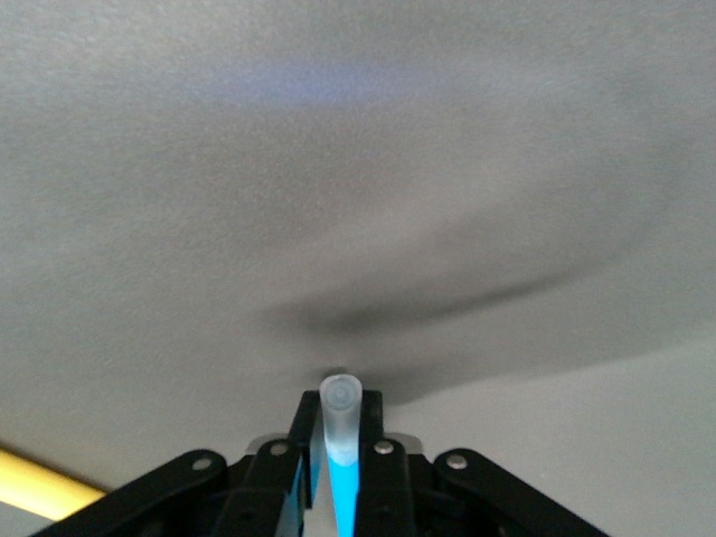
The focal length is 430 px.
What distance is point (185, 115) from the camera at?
Maybe 9.9 centimeters.

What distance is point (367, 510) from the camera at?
Maybe 8.6 centimeters.

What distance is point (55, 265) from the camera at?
Maybe 12.3 centimeters.

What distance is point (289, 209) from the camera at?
Maybe 11.5 centimeters.

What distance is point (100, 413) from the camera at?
Maybe 16.4 centimeters.

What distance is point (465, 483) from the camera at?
Maybe 10.1 centimeters.

